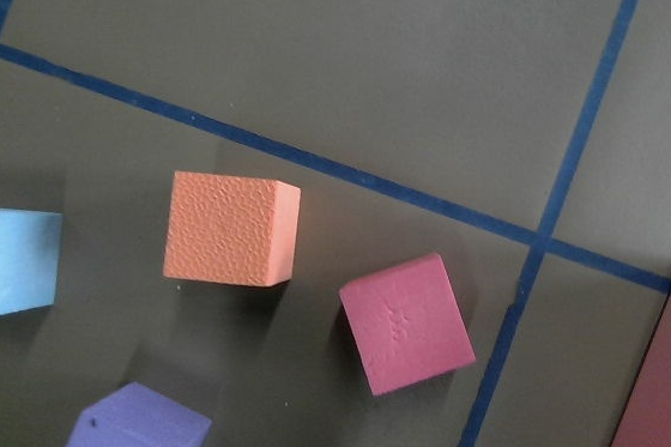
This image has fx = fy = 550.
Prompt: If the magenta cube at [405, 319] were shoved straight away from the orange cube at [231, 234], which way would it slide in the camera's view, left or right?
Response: Right

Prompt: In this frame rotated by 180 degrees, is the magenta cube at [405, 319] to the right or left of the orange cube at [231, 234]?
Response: Left

